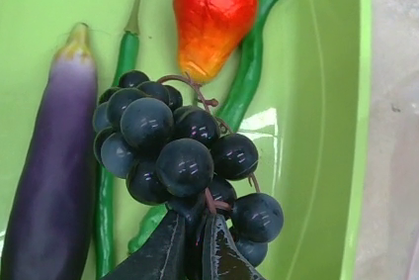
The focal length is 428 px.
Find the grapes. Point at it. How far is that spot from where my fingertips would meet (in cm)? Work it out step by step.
Where the fingertips would meet: pixel (197, 221), depth ≈ 14.8 cm
Grapes: pixel (175, 154), depth ≈ 13.1 cm
Ahead = object depth - fingertip depth = 13.1 - 14.8 = -1.7 cm
Right of the fingertips ≈ -0.6 cm
Down from the fingertips ≈ -2.3 cm
Distance = √(ahead² + right² + down²) = √((-1.7)² + (-0.6)² + (-2.3)²) = 2.9 cm
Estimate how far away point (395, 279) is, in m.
0.358
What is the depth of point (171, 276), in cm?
9.2
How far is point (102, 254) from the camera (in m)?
0.296
